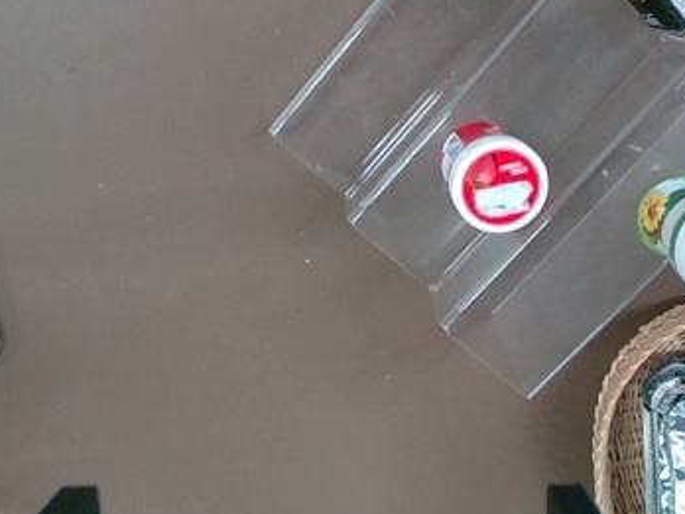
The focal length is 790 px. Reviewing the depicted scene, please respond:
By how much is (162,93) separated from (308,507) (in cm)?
37.6

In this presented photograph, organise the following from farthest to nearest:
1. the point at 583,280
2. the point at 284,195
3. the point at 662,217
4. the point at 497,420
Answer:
1. the point at 497,420
2. the point at 284,195
3. the point at 583,280
4. the point at 662,217

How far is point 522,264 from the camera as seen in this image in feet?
1.930

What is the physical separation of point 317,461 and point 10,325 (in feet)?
0.910

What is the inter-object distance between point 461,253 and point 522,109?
0.120 meters

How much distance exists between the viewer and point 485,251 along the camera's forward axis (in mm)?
573

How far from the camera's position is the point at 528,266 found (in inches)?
23.13

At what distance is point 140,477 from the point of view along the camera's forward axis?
691mm

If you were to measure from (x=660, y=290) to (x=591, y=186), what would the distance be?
0.438ft

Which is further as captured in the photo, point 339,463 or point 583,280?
point 339,463

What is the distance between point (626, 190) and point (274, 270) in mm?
276

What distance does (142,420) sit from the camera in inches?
26.61

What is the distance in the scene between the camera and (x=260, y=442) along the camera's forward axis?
0.680m

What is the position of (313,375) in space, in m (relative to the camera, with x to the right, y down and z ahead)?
(-0.023, 0.099, 0.660)

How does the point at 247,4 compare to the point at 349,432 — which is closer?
the point at 247,4

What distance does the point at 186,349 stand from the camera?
2.147 feet

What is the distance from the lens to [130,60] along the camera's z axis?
579 millimetres

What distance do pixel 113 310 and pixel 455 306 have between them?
0.910 ft

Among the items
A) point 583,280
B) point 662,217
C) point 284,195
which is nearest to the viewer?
point 662,217

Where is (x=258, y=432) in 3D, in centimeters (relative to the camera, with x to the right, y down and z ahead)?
(-7.1, 14.9, 67.7)

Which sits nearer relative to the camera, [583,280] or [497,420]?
[583,280]

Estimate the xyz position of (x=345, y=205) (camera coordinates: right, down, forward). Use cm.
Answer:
(0.3, -4.0, 61.1)

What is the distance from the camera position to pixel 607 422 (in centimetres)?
61.9
